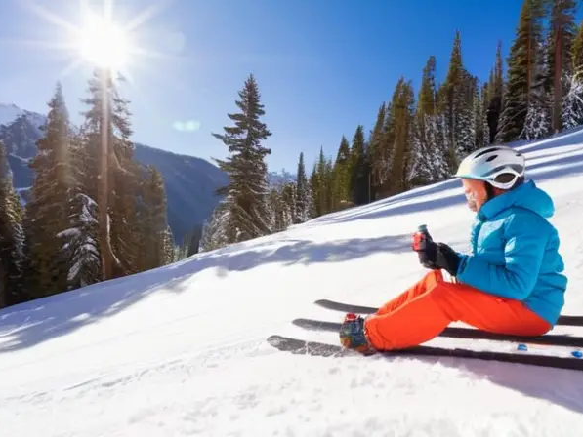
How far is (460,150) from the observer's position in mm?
41666

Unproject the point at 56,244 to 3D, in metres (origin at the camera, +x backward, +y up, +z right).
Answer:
(-23.32, -1.56, -14.01)

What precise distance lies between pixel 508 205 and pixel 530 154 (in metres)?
17.6

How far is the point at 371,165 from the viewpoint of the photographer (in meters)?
56.6

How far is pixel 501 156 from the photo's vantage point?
270 centimetres

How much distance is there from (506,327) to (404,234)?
5.69 m

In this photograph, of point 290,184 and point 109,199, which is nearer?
point 109,199

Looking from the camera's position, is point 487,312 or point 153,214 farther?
point 153,214

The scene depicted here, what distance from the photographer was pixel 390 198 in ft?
64.9

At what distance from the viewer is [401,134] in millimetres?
45978

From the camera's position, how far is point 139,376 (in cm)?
366

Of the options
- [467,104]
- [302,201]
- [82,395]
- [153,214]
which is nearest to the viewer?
[82,395]

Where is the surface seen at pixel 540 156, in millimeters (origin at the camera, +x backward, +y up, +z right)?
(-14732, 2670, 10737)

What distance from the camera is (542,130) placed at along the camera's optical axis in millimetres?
28523

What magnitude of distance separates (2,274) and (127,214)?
786cm

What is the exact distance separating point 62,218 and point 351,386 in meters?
23.6

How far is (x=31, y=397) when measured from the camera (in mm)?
3704

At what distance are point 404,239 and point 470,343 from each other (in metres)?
4.84

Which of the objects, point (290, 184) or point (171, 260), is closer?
point (171, 260)

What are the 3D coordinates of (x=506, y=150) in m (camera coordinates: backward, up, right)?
(-2.74, 0.54, 1.71)

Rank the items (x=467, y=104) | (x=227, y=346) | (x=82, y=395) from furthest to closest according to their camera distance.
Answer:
(x=467, y=104) → (x=227, y=346) → (x=82, y=395)

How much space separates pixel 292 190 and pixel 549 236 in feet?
217

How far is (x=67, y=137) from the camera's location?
908 inches
